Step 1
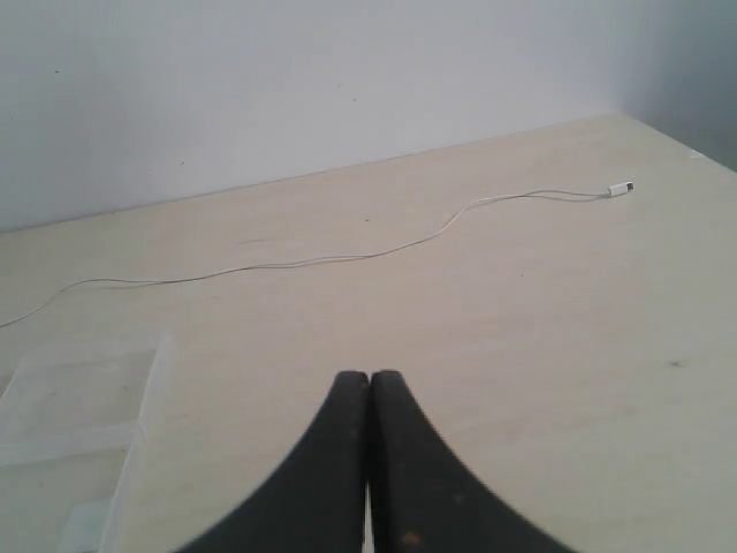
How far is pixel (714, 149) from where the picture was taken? From the viewpoint of this photo, pixel (714, 149) is 30.0in away.
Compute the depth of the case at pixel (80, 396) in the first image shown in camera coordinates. The photo places the case at pixel (80, 396) in the first image shown at a depth of 16.1in.
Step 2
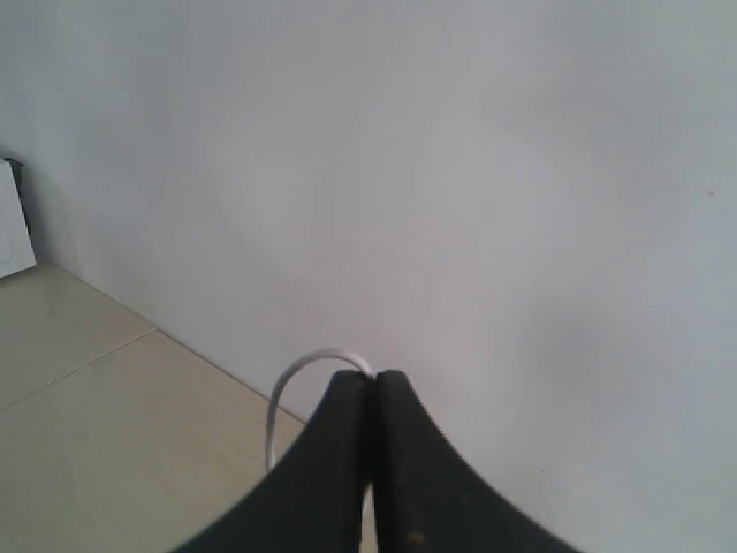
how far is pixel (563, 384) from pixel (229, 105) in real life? A string stretched from pixel (229, 105) to pixel (563, 384) would measure 20.9in.
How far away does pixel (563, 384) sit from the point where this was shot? The photo places pixel (563, 384) at a depth of 23.2in.
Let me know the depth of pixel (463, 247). The camera sees pixel (463, 247) at a depth of 23.6in.
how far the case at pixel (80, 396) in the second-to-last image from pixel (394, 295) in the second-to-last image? The estimated distance from pixel (394, 295) in the second-to-last image to the case at pixel (80, 396) in the second-to-last image is 9.5in.
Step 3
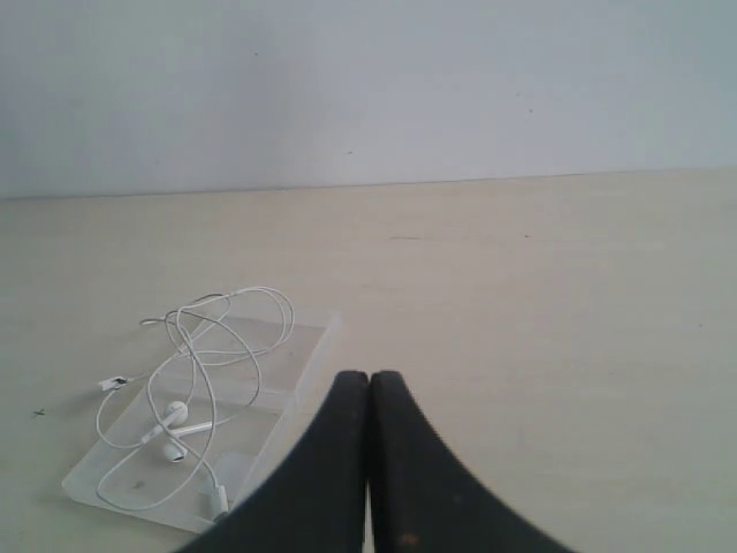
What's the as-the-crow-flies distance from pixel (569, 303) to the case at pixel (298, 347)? The 3D distance between pixel (569, 303) and the case at pixel (298, 347) comes to 8.6in.
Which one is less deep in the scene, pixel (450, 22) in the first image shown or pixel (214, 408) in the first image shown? Of pixel (450, 22) in the first image shown and pixel (214, 408) in the first image shown, the camera is closer to pixel (214, 408) in the first image shown.
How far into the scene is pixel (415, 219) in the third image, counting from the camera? The distance between the lens and pixel (415, 219) in the third image is 24.1in.
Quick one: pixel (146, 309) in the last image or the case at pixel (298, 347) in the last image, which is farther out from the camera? From the camera's viewpoint, the farther of the case at pixel (298, 347) in the last image and pixel (146, 309) in the last image is pixel (146, 309) in the last image.
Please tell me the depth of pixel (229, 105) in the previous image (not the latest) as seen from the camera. The estimated depth of pixel (229, 105) in the previous image (not the latest) from the camera is 29.5in.
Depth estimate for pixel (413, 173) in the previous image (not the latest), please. The scene depth at pixel (413, 173) in the previous image (not the latest) is 23.8in.
